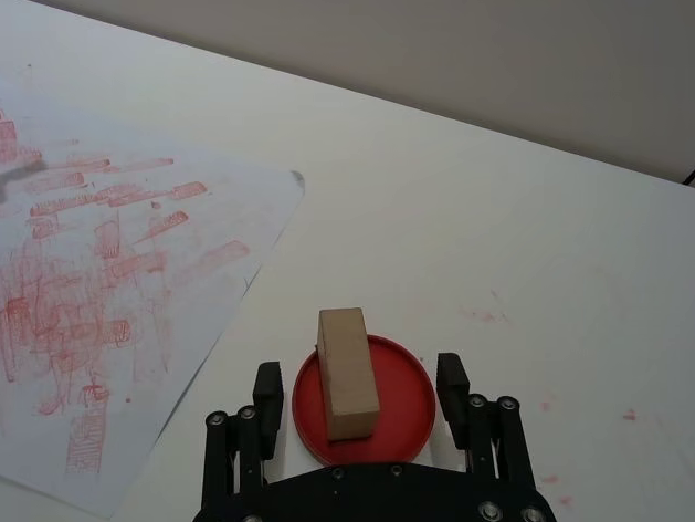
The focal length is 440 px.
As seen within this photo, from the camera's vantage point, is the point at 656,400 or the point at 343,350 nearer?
the point at 343,350

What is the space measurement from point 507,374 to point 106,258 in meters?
0.217

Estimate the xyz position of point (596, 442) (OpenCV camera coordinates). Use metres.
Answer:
(0.117, 0.086, 0.201)

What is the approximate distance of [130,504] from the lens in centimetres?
16.4

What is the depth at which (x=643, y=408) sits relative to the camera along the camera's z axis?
0.707ft

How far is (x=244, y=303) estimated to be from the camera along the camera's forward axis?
0.224 m

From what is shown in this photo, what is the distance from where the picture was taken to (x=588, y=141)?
0.349 meters

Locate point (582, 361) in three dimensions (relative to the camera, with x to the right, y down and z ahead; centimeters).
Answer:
(12.5, 5.3, 22.8)

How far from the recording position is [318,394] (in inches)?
7.66

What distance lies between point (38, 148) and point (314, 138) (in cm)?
17.6

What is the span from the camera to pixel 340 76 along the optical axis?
36.7 cm

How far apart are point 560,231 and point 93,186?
0.296 m

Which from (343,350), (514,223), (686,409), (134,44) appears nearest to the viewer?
(343,350)

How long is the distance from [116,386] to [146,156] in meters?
0.154

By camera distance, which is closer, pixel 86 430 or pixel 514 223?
pixel 86 430

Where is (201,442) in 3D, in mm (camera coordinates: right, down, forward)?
(-61, 76, 180)

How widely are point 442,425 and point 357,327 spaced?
0.063m

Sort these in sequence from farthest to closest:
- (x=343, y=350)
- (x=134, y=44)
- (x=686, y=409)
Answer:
1. (x=134, y=44)
2. (x=686, y=409)
3. (x=343, y=350)

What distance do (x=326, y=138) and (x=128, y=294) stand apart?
0.170 metres

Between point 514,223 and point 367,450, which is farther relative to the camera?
point 514,223

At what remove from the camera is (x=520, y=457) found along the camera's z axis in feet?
0.437

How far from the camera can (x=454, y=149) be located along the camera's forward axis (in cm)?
32.4

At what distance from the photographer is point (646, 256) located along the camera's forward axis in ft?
0.926
